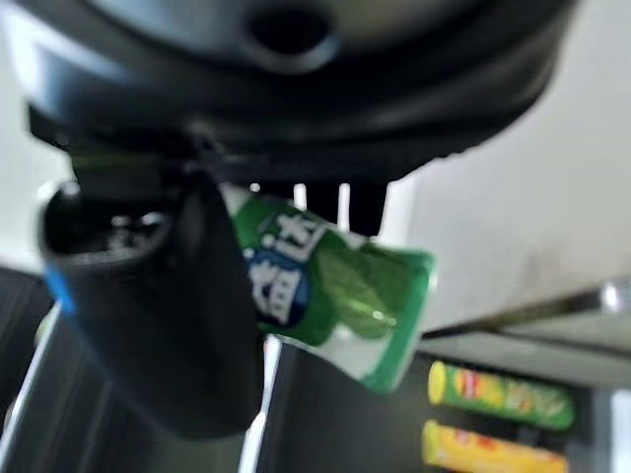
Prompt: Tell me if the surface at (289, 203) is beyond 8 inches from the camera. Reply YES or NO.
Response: NO.

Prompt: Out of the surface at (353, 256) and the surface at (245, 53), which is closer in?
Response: The surface at (245, 53).

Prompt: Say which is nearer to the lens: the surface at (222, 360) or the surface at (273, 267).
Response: The surface at (222, 360).

